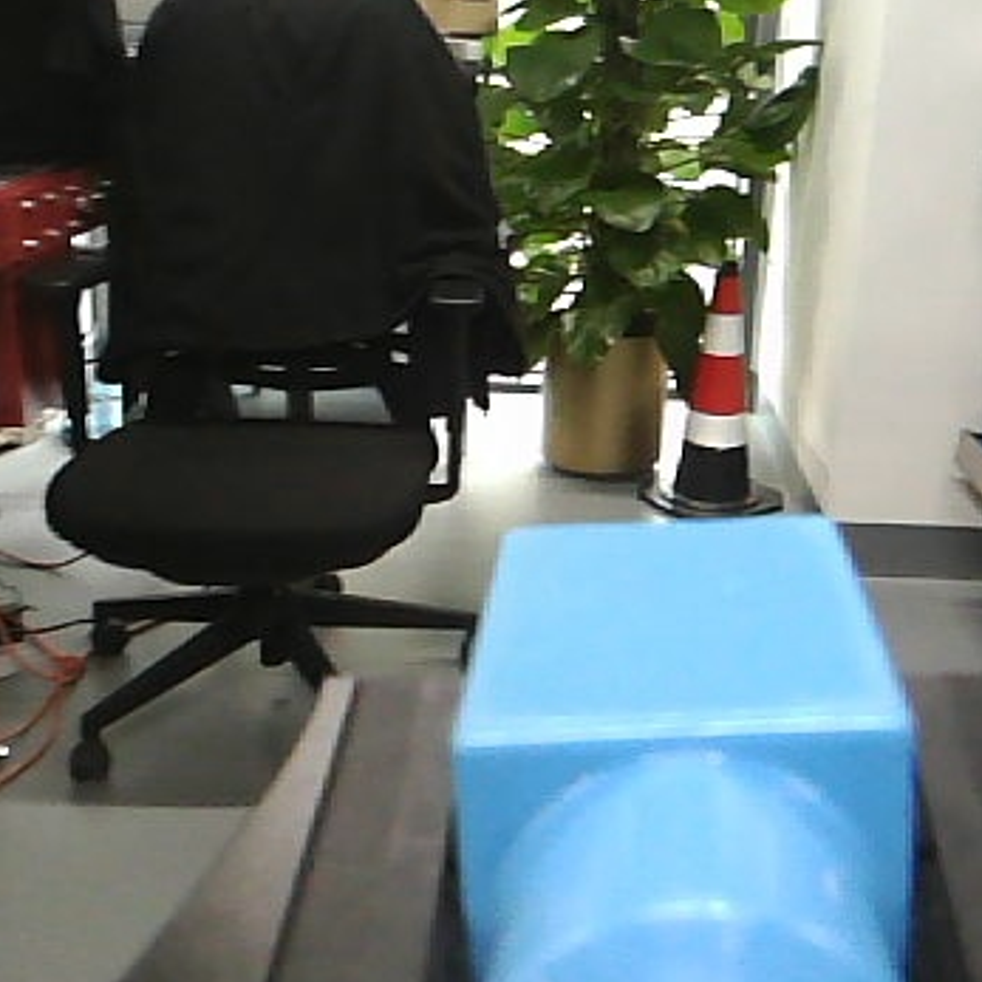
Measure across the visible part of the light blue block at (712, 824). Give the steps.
True size ≈ 2.8 cm
Endpoints: (459, 833), (911, 818)
Apparent size = sqrt((911 - 459)^2 + (833 - 818)^2) = 452 px
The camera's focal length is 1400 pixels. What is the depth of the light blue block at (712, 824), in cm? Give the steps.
Distance = focal length * true size / apparent size = 1400 * 2.8 / 452 = 8.7 cm
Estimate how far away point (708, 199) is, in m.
2.938
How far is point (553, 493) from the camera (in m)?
3.010
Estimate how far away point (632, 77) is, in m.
2.891
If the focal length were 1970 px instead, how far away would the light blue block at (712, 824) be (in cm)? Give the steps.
Distance = focal length * true size / apparent size = 1970 * 2.8 / 452 = 12.2 cm
